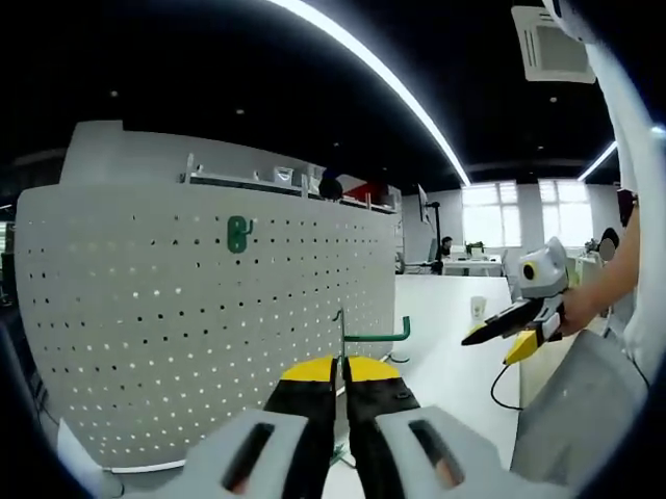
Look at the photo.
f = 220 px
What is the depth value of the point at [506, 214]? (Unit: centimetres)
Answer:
The point at [506, 214] sits about 435.9 centimetres away.
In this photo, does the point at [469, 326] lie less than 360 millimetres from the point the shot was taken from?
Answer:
No.
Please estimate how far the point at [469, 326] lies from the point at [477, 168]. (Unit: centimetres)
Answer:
I get 493.3 centimetres.
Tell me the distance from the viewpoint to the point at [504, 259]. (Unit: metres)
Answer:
Roughly 3.833 metres.
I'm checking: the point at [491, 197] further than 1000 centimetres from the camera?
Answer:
No.
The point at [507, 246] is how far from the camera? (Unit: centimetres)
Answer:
Approximately 433.7 centimetres.
